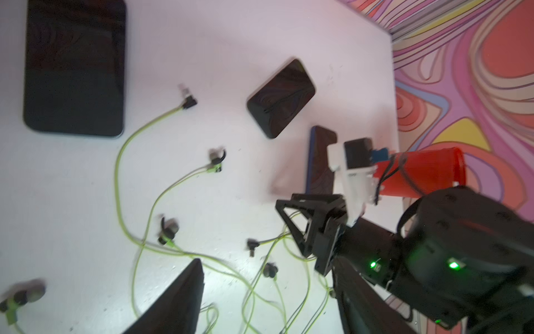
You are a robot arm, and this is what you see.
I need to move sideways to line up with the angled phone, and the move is 2 cm right.
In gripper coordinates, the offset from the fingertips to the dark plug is 10 cm left, 5 cm up and 19 cm forward.
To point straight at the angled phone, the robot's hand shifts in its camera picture up.
